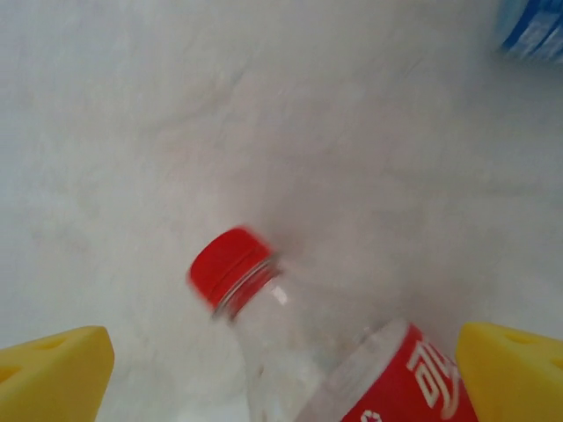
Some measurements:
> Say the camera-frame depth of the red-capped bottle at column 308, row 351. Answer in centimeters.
approximately 14.6 centimetres
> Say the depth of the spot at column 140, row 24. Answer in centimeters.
approximately 18.3 centimetres
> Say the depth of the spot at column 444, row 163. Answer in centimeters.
approximately 13.4 centimetres
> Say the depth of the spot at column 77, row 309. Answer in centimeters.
approximately 18.4 centimetres
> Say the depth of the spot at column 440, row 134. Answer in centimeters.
approximately 13.5 centimetres
